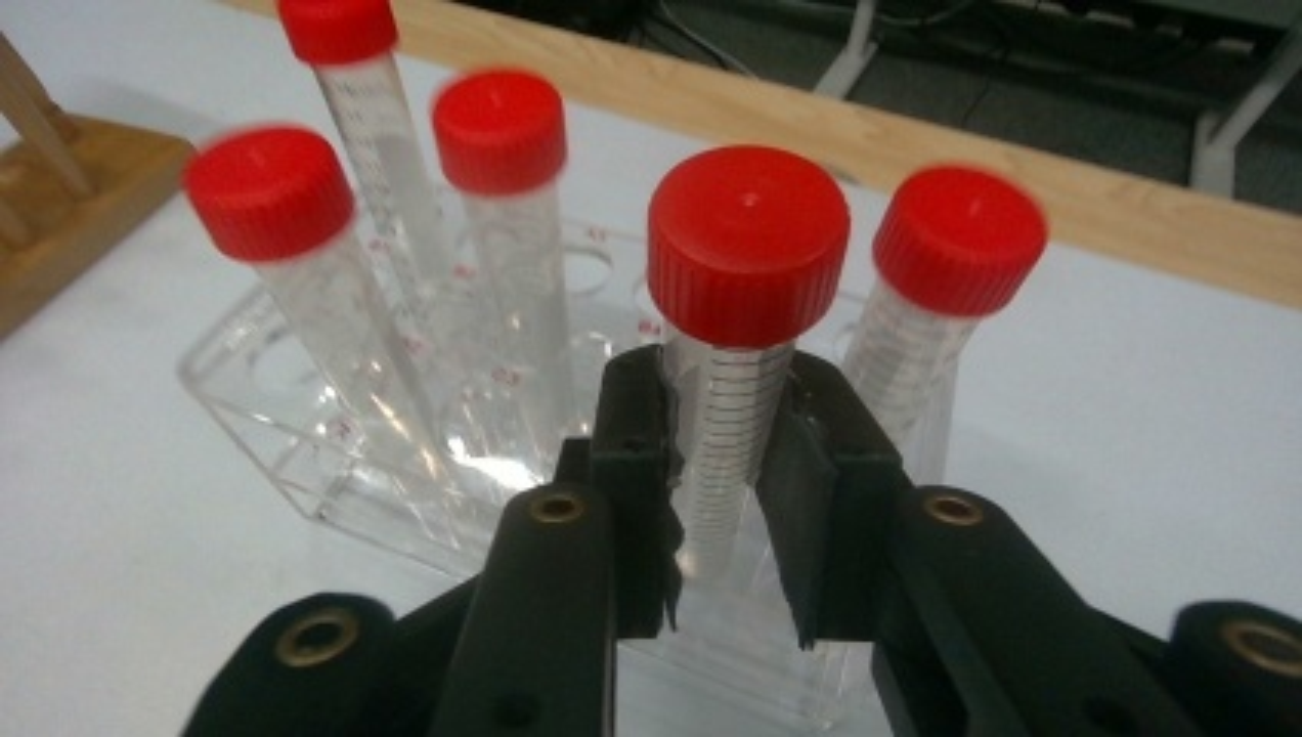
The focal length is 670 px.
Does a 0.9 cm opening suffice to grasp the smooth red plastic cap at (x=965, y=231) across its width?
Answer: no
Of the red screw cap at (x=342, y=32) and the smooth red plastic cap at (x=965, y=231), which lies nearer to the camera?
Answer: the smooth red plastic cap
